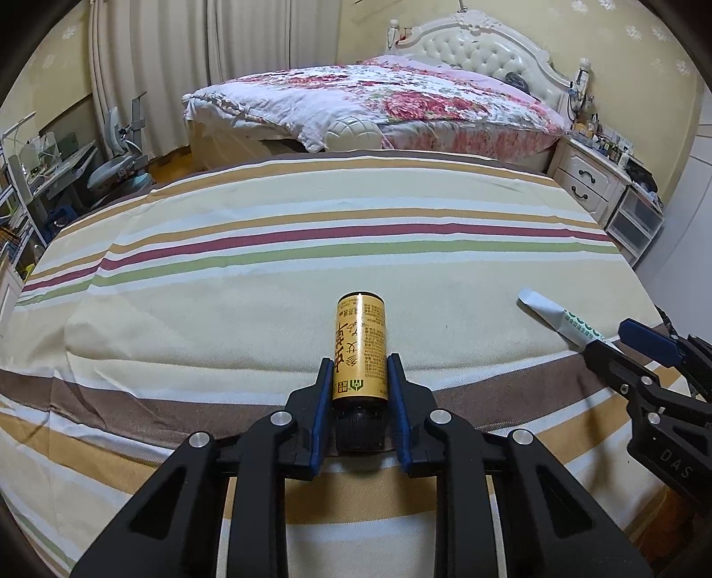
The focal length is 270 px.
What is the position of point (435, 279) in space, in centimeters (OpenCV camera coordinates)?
(4.7, -1.2, 16.6)

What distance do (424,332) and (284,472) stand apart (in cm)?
10.1

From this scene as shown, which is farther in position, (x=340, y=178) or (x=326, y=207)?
(x=340, y=178)

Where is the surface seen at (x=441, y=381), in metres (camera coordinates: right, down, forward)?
(0.040, 0.041, 0.125)

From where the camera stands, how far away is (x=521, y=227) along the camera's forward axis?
0.21 m

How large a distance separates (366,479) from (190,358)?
0.354ft

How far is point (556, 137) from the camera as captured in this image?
1.04m

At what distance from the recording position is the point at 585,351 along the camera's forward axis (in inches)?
5.03

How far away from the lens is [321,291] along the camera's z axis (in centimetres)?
15.7

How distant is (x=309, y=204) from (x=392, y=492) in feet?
0.67

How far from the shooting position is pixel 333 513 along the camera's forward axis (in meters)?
0.09

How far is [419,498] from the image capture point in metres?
0.09

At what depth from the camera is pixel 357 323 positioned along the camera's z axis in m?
0.12

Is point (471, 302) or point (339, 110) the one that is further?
point (339, 110)

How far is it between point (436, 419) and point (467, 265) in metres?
0.13

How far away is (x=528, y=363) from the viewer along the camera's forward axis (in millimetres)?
130

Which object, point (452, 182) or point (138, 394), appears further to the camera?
point (452, 182)

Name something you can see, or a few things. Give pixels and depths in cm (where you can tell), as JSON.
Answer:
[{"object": "bed", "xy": [378, 102], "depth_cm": 44.9}, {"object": "cream tufted headboard", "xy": [484, 48]}, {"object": "striped cloth", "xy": [311, 213], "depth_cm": 20.4}]
